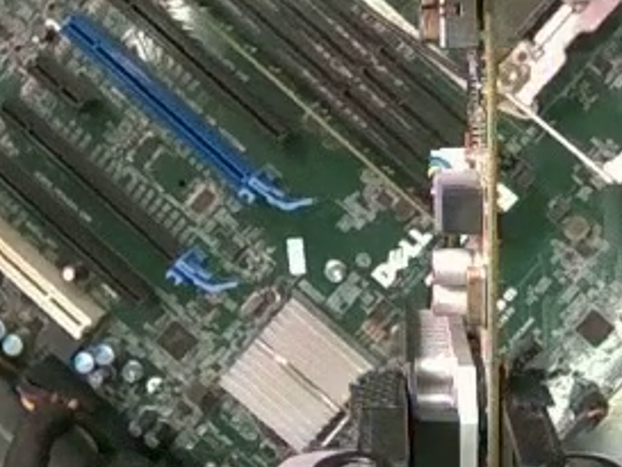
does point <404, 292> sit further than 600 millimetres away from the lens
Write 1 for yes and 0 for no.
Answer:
0
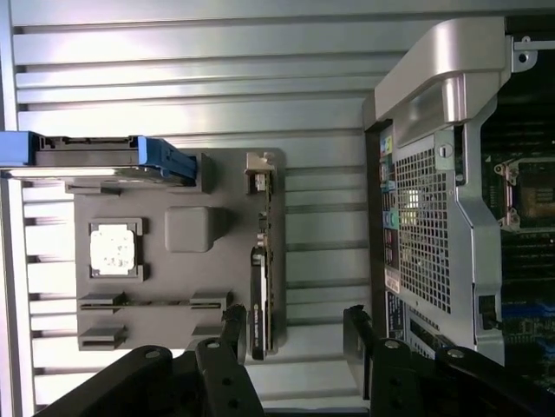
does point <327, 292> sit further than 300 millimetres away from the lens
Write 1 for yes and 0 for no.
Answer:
1
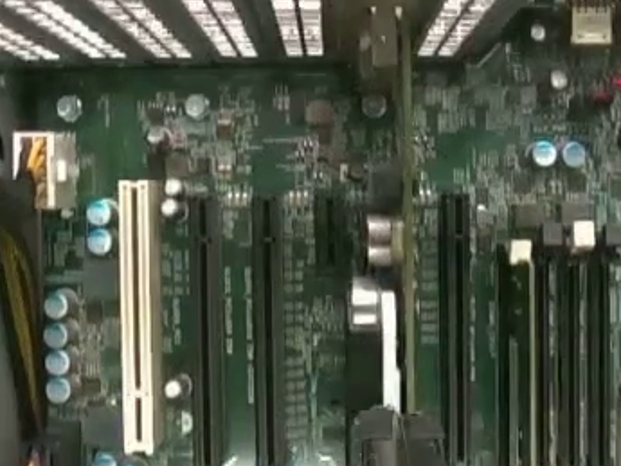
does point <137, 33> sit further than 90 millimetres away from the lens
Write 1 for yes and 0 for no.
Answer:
1
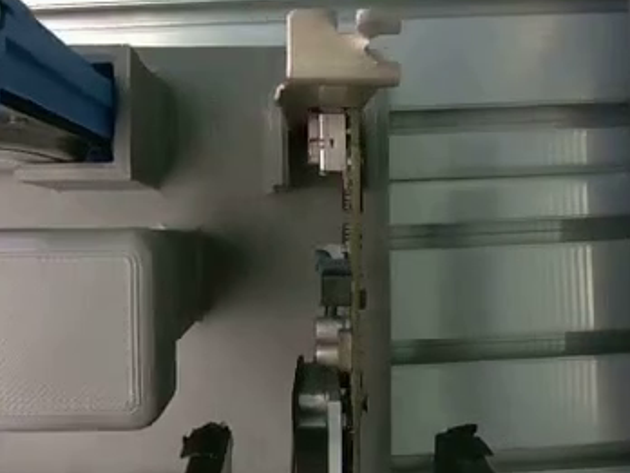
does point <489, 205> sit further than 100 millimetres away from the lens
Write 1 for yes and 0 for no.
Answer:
1
